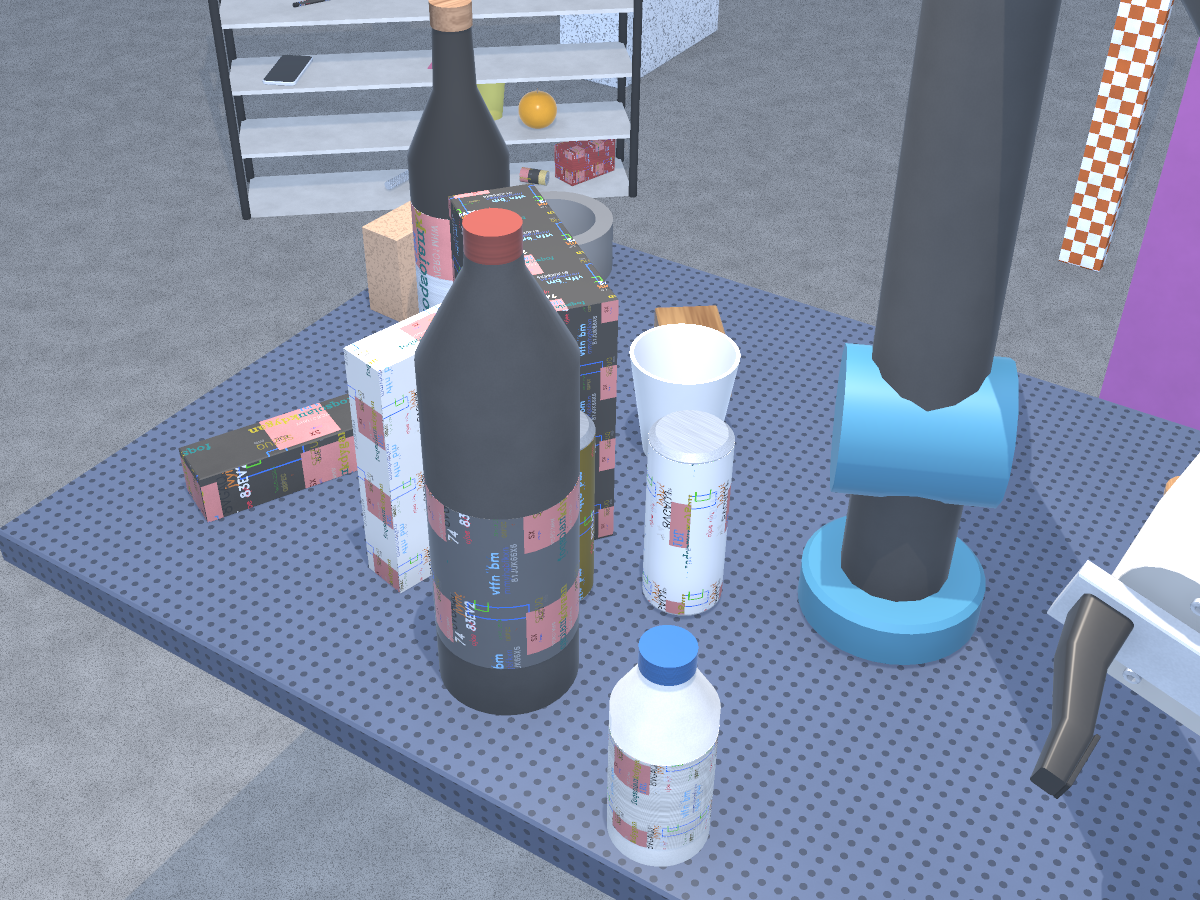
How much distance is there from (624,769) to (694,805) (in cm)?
4.5

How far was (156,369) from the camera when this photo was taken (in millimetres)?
2555

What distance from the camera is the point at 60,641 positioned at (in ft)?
6.566

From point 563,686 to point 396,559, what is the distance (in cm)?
14.4

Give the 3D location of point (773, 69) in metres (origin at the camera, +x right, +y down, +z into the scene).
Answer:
(0.461, -1.012, 3.719)

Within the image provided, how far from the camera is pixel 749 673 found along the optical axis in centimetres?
87.8

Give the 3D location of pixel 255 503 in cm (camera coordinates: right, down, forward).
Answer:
(-24.7, 3.8, 100.1)

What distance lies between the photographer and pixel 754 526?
992 millimetres

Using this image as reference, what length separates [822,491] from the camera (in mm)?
1024

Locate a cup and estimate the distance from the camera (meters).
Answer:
(682, 364), 1.058 meters

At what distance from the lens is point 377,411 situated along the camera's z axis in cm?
84.6

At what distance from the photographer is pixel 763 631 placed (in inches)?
35.75

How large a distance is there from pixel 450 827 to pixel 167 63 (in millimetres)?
2639

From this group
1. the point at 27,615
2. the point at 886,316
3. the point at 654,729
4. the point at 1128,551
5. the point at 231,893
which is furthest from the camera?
the point at 27,615

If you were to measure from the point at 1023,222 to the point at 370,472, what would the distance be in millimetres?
2464

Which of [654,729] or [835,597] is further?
[835,597]

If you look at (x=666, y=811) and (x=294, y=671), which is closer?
(x=666, y=811)

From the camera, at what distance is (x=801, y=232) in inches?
118.13

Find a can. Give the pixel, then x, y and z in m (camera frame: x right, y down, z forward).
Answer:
[687, 511], at (0.054, 0.038, 0.860)
